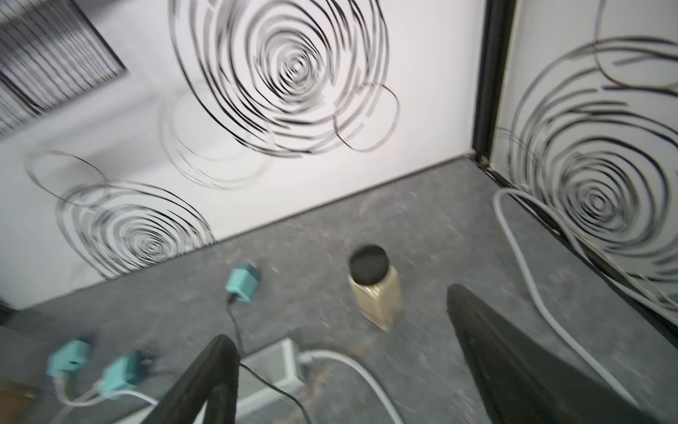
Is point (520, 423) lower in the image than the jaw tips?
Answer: yes
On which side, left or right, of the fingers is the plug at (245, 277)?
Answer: left
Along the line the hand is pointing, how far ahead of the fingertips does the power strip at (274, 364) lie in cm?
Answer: 11 centimetres
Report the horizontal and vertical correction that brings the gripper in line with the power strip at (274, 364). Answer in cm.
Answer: 7 centimetres to the left and 19 centimetres down
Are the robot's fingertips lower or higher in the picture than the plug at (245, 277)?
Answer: lower
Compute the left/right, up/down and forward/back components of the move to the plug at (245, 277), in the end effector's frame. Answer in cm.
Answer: 15 centimetres to the left, 18 centimetres down and 25 centimetres forward
